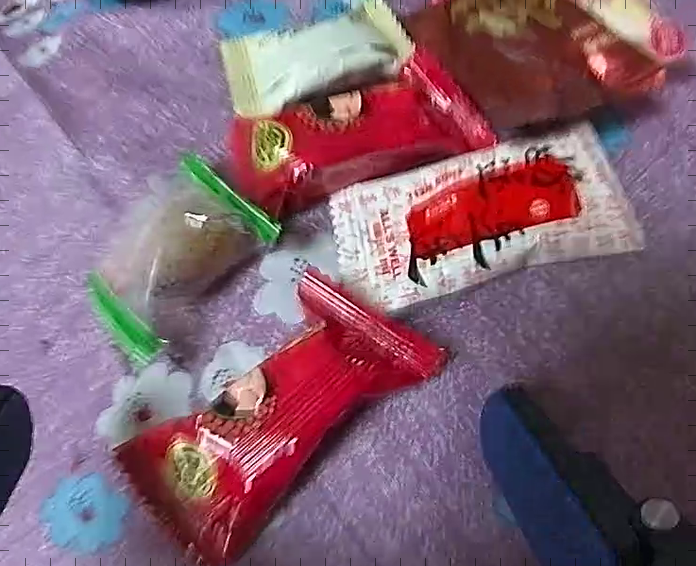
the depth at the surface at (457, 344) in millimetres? 132mm.
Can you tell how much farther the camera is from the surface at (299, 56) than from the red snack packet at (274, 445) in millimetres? 43mm.
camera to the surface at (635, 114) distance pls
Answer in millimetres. 149mm.
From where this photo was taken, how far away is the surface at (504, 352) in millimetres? 129mm.
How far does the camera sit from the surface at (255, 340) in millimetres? 139mm.
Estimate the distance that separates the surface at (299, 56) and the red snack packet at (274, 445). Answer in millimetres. 106mm.
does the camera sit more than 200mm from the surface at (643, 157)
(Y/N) N.
